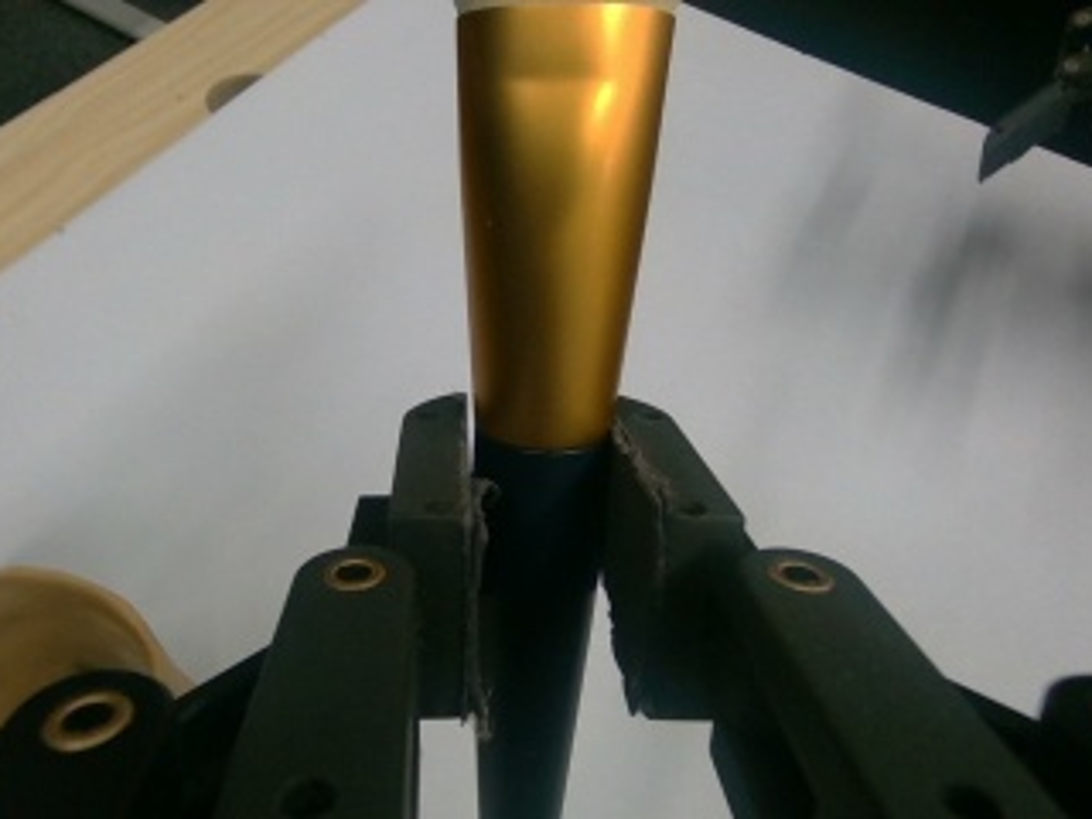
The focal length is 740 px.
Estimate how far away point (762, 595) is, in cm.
6.7
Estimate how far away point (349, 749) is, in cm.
5.1
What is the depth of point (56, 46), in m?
1.43
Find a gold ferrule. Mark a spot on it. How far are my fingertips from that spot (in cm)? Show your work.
Where the fingertips would meet: pixel (531, 459), depth ≈ 11.4 cm
Gold ferrule: pixel (561, 59), depth ≈ 7.2 cm
Ahead = object depth - fingertip depth = 7.2 - 11.4 = -4.2 cm
Right of the fingertips ≈ 0.0 cm
Down from the fingertips ≈ -4.2 cm
Distance = sqrt(ahead^2 + right^2 + down^2) = sqrt((-4.2)^2 + 0.0^2 + (-4.2)^2) = 5.9 cm
